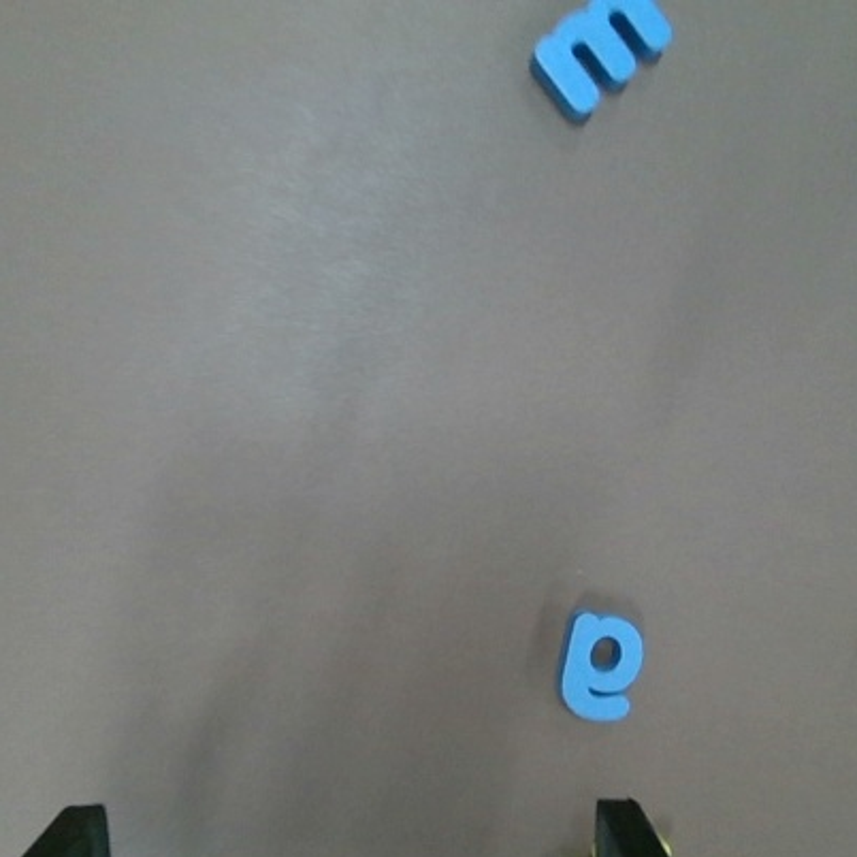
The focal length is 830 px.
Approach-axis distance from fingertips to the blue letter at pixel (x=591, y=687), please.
~9.0 cm
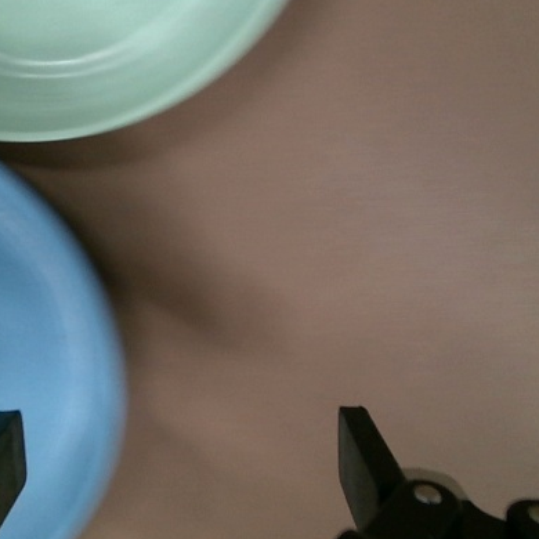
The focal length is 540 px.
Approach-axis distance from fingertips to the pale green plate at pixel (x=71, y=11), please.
~4.4 cm
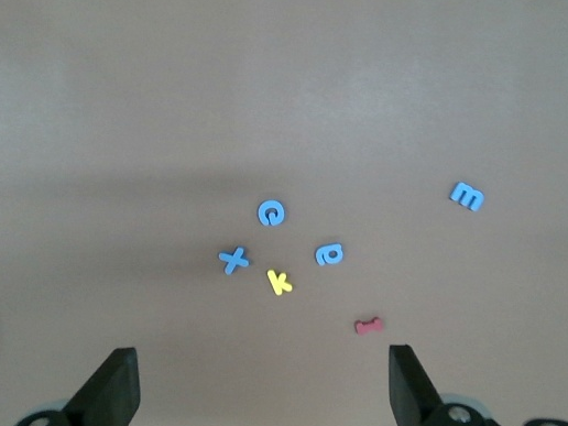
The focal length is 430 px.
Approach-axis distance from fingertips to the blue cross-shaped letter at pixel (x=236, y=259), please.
~35.9 cm
